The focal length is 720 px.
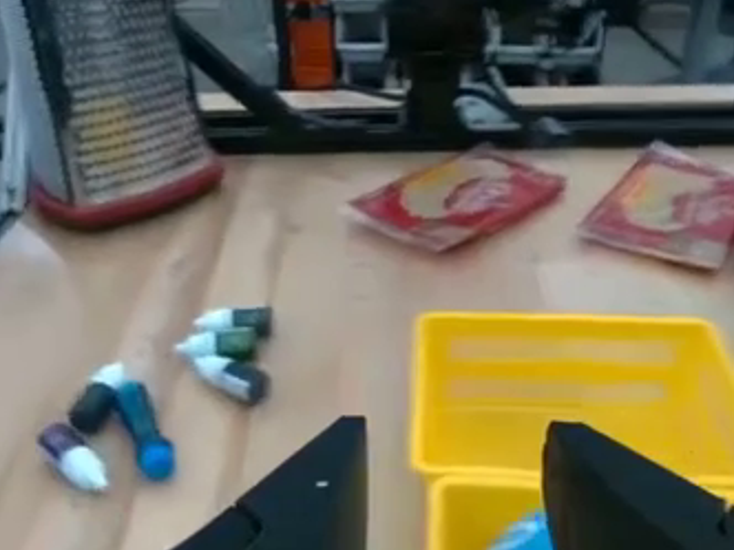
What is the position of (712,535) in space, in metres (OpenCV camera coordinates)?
(0.033, 0.025, 0.067)

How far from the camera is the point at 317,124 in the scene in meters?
0.694

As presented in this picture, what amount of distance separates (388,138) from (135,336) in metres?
0.331

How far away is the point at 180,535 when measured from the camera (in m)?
0.327

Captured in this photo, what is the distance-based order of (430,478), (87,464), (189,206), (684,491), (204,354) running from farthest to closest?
(189,206) > (204,354) > (87,464) > (430,478) > (684,491)

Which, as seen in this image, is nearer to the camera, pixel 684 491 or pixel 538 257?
pixel 684 491

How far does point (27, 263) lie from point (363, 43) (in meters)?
1.927

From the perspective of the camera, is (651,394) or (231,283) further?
(231,283)

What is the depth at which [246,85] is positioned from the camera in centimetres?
68.0

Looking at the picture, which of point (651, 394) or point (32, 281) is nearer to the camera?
point (651, 394)

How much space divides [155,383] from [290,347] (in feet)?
0.268

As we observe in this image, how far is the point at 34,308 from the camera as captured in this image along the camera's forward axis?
1.599ft

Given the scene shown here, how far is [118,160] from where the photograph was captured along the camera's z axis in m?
0.569

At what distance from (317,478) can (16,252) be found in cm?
53.8

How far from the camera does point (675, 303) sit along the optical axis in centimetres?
47.4

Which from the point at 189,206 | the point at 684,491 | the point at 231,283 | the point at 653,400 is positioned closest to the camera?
the point at 684,491

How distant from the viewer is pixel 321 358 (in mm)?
433

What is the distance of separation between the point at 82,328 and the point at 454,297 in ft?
0.793

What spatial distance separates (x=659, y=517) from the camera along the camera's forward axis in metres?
0.071

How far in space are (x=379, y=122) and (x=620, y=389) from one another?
420mm

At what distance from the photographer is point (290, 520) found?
7.1 centimetres

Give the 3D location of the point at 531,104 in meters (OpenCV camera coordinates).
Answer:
(0.168, -0.173, 0.747)

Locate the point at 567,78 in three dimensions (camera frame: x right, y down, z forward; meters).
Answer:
(0.603, -0.589, 2.206)
